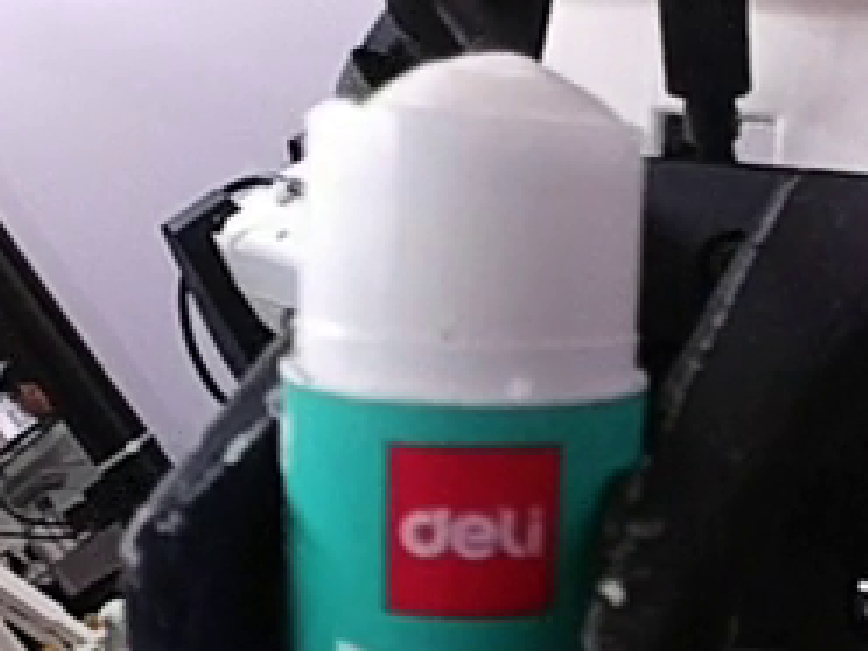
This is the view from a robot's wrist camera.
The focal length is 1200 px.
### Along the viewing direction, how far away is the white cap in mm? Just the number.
66

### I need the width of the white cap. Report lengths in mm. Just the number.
21

